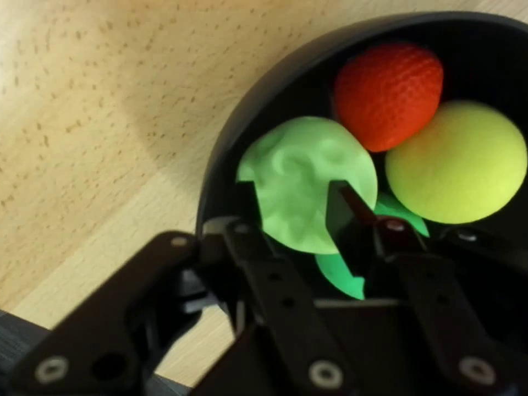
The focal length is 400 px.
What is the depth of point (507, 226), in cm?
19.5
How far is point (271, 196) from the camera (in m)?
0.17
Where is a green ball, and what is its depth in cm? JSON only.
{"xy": [309, 153], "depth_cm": 16.5}
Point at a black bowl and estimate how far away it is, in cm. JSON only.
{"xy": [511, 70], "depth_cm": 16.9}
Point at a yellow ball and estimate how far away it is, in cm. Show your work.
Position in the image: (455, 168)
Edge pixels: (425, 127), (498, 210)
Apparent size = sqrt((498 - 425)^2 + (210 - 127)^2) = 111 px
Real size: about 4.6 cm
Depth = focal length * real size / apparent size = 400 * 4.6 / 111 = 16.6 cm
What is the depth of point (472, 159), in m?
0.17
